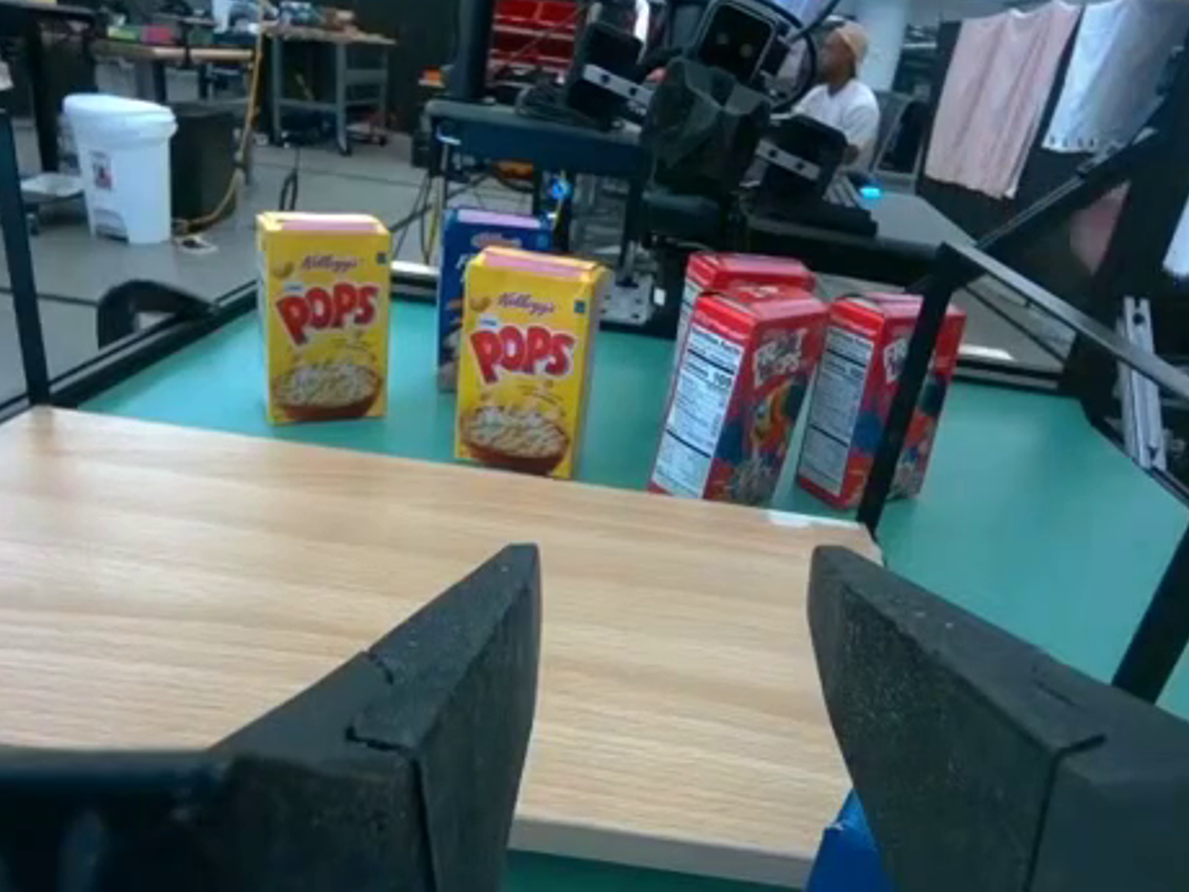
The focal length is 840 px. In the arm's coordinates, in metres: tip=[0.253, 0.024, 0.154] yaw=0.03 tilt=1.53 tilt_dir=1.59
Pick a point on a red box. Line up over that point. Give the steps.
Red box: at (753, 345)
Going straight down, the gripper lands: below the picture
Error right in the picture ≈ 0.071 m
Error up in the picture ≈ 0.314 m
Picture right, in the arm's axes = (cos(yaw), sin(yaw)) = (cos(0.03), sin(0.03)) = (1.000, 0.030)
Picture up, in the arm's axes = (-sin(yaw), cos(yaw)) = (-0.030, 1.000)
Move = error right × picture right + error up × picture up = 0.071 × (1.000, 0.030) + 0.314 × (-0.030, 1.000) = (0.062, 0.316) m
Target = tip + move = (0.253, 0.024) + (0.062, 0.316) = (0.315, 0.340) m
Distance to move = √(0.062² + 0.316²) = 0.322 m
Lined up before moving (within 0.02 m)? 0.322 ≥ 0.02, so no
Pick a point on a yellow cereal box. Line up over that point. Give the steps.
Yellow cereal box: at (533, 296)
Going straight down, the gripper lands: below the picture
Error right in the picture ≈ -0.042 m
Error up in the picture ≈ 0.355 m
Picture right, in the arm's axes = (cos(yaw), sin(yaw)) = (cos(0.03), sin(0.03)) = (1.000, 0.030)
Picture up, in the arm's axes = (-sin(yaw), cos(yaw)) = (-0.030, 1.000)
Move = error right × picture right + error up × picture up = -0.042 × (1.000, 0.030) + 0.355 × (-0.030, 1.000) = (-0.053, 0.354) m
Target = tip + move = (0.253, 0.024) + (-0.053, 0.354) = (0.200, 0.378) m
Distance to move = √((-0.053)² + 0.354²) = 0.358 m
Lined up before moving (within 0.02 m)? 0.358 ≥ 0.02, so no
